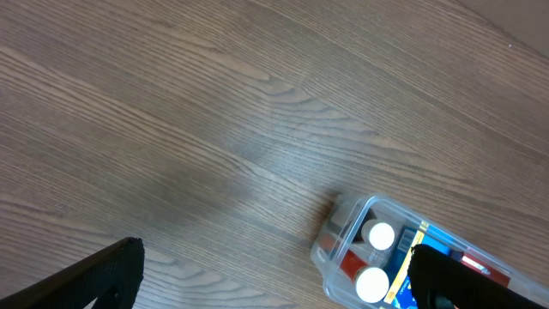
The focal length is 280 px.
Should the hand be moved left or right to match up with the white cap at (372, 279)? It's right for the white cap at (372, 279).
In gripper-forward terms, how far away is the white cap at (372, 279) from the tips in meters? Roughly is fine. I'd say 0.12 meters.
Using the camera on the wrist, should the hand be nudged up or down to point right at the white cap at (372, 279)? In the picture, down.
